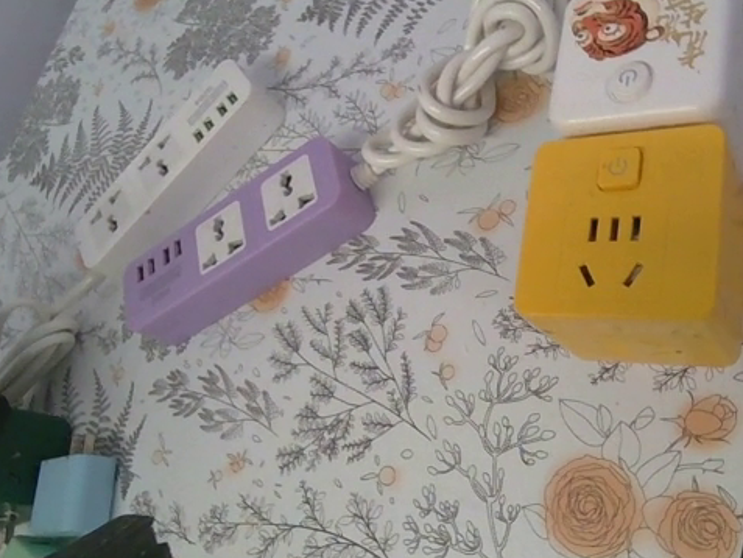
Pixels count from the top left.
width of the purple power strip at column 281, row 222?
[A] 2.3 inches
[B] 1.2 inches
A
Depth of the white power strip at column 207, row 139 from the viewer?
[A] 31.4 inches
[B] 4.2 inches
[C] 8.2 inches
[D] 16.0 inches
D
I'm wondering how far the white power strip at column 207, row 139 is from the yellow cube socket at column 634, row 240.
[A] 8.0 inches
[B] 3.6 inches
[C] 5.3 inches
[D] 12.0 inches
D
